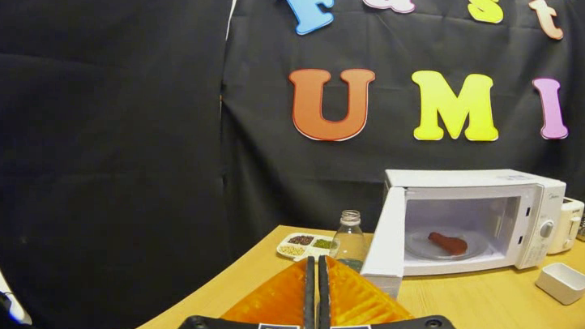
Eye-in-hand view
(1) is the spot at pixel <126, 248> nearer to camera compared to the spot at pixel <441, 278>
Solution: no
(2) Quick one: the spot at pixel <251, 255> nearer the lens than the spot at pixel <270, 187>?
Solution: yes
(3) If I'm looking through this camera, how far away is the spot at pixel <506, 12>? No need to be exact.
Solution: 65 cm
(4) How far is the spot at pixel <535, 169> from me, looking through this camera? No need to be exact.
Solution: 66 cm
